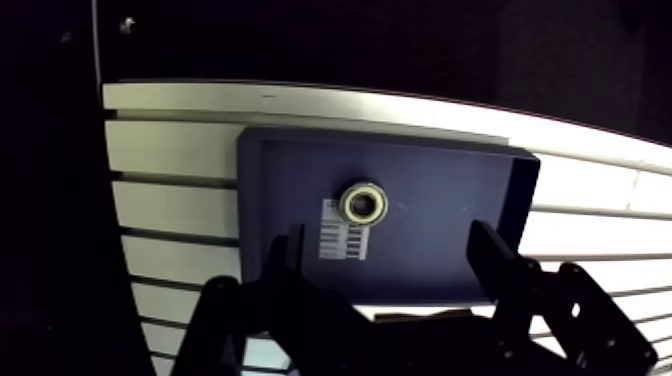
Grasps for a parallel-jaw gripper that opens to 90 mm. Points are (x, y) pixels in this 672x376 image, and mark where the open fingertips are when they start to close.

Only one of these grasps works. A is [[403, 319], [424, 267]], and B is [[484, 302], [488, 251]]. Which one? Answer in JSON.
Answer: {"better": "A", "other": "misses"}

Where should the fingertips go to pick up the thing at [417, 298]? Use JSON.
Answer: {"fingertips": [[422, 266], [426, 317]]}

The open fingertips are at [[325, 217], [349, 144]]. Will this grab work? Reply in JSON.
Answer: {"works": false, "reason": "slips"}

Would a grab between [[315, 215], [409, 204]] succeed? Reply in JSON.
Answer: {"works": true}

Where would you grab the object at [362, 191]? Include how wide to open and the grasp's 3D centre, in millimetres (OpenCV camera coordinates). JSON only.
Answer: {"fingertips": [[324, 209], [400, 191]], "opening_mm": 56, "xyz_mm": [29, 6, 273]}

